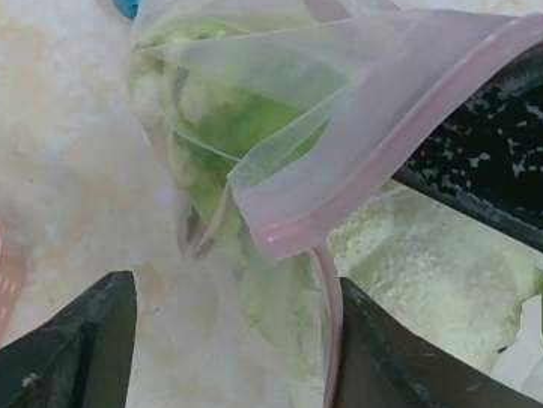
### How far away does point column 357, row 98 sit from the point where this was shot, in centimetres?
11.0 centimetres

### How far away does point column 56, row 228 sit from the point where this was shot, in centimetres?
38.6 centimetres

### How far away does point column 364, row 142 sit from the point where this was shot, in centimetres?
10.3 centimetres

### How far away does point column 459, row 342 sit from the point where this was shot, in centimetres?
20.8 centimetres

